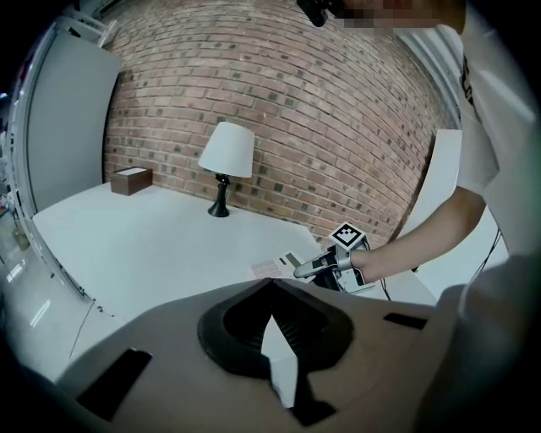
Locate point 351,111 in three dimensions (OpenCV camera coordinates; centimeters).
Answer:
(41.8, -55.1, 49.2)

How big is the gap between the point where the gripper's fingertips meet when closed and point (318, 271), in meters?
0.203

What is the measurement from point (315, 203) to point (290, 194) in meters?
0.159

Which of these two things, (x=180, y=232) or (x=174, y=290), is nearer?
(x=174, y=290)

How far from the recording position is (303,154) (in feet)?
1.916

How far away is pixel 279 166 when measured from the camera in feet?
1.975

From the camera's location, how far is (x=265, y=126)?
51.8 centimetres

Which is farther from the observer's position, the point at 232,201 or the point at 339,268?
the point at 232,201

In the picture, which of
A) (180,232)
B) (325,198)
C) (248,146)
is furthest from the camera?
(325,198)

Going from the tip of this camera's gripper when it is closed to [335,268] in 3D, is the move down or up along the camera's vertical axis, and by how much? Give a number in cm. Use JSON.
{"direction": "down", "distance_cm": 7.0}

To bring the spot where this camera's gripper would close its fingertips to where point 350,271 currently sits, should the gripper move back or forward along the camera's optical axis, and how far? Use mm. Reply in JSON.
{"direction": "forward", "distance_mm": 121}

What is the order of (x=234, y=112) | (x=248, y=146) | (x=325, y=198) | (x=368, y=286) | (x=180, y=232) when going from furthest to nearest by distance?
1. (x=325, y=198)
2. (x=234, y=112)
3. (x=248, y=146)
4. (x=180, y=232)
5. (x=368, y=286)

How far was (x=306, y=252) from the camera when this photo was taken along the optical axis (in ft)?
1.667

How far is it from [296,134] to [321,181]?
0.276 meters

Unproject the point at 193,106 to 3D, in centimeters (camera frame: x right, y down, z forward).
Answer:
(-37.5, -52.0, 43.9)

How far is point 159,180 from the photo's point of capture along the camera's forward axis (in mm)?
564

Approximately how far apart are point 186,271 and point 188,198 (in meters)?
0.457

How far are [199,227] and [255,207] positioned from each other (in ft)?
1.070

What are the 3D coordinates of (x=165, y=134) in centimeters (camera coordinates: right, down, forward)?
(-54.5, -41.9, 47.2)

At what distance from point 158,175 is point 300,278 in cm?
83.6

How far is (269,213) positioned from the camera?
27.69 inches

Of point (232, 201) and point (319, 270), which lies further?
point (232, 201)

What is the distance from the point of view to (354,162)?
612 millimetres

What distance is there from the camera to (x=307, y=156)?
0.588 m

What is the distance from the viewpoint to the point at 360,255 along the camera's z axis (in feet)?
0.774

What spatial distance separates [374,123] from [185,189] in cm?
113.1

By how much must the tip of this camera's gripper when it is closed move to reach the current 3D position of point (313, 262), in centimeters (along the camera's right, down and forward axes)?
(8.9, 5.6, 17.1)
